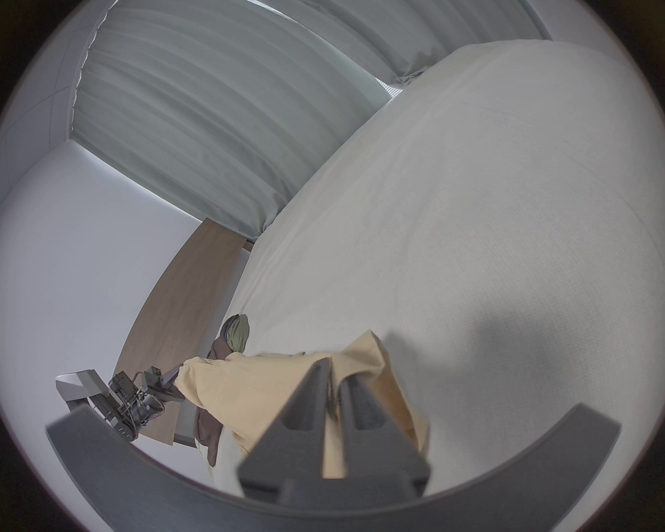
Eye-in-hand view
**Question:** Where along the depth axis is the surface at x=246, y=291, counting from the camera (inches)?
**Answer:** 31.4in.

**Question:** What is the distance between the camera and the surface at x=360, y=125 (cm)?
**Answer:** 84.9cm.

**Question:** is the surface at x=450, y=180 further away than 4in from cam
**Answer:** Yes.

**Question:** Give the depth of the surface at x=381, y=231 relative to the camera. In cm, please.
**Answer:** 25.0cm.

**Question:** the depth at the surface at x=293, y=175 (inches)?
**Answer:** 42.7in.

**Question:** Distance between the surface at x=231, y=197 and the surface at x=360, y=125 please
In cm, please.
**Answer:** 100.3cm.

